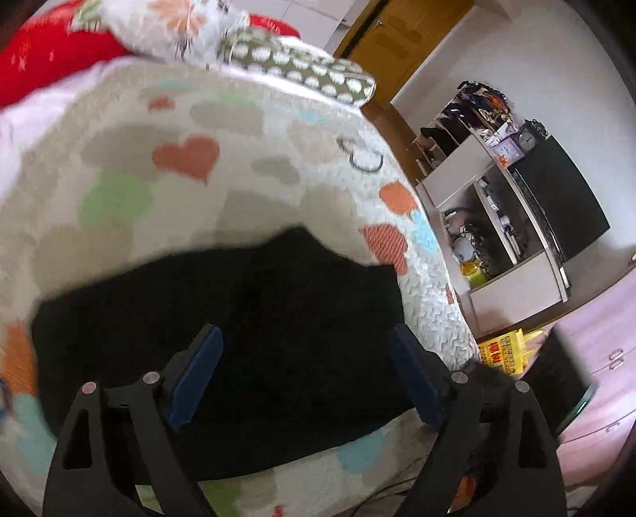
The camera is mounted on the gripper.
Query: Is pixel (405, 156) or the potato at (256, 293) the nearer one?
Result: potato not visible
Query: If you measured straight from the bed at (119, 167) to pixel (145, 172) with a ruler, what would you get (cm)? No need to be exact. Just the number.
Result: 4
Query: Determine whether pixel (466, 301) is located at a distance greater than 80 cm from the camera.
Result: yep
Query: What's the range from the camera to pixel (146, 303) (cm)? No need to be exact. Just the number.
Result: 15
